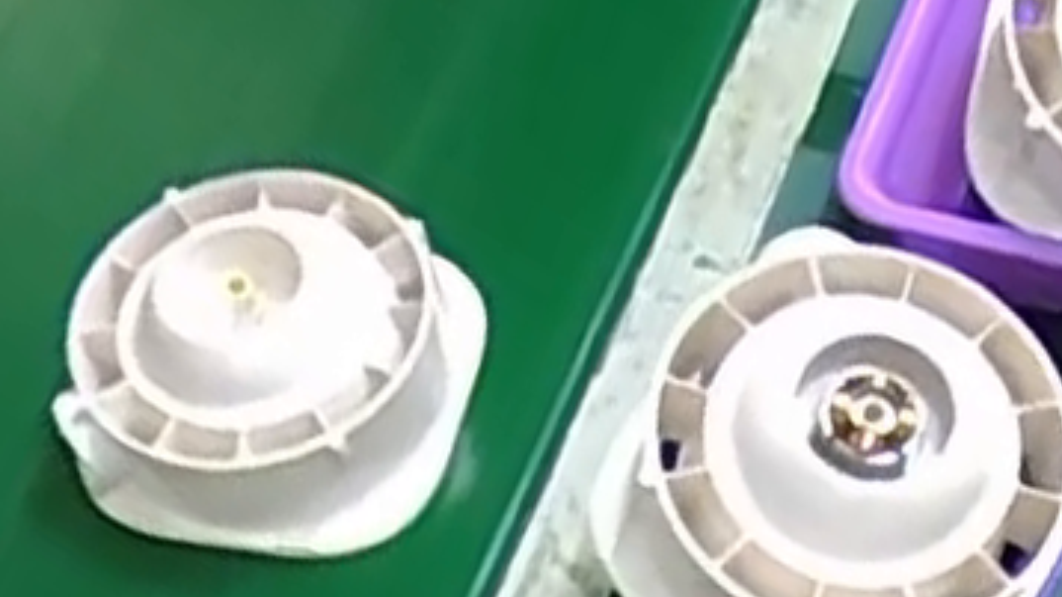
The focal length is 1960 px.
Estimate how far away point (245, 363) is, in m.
0.682
